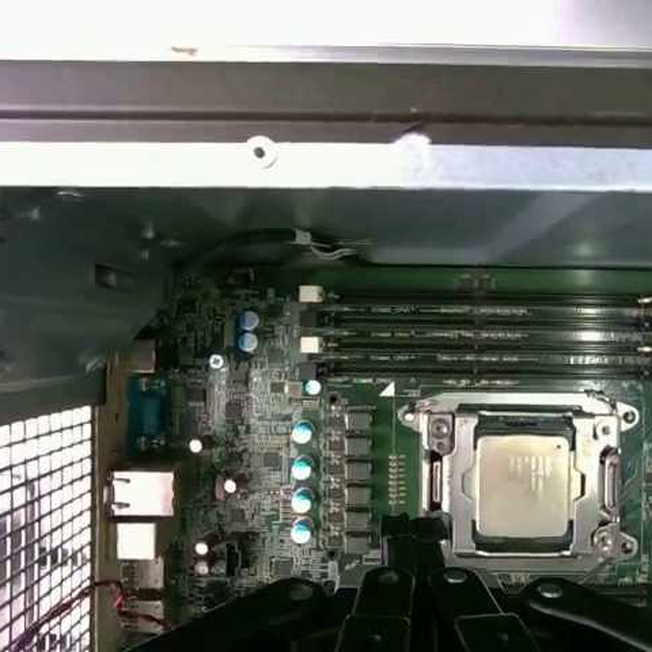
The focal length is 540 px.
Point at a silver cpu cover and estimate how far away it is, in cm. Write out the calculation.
Position in the image: (520, 465)
Opposite edges: (425, 481), (620, 483)
Size in pixels = √((620 - 425)² + (483 - 481)²) = 195 px
Real size ≈ 8.2 cm
Depth = focal length · real size / size in pixels = 540 · 8.2 / 195 = 22.7 cm
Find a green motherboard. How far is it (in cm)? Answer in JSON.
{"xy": [288, 379], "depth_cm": 22.9}
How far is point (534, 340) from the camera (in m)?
0.23
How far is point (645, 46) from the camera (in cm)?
25.4
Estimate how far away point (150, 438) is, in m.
0.22
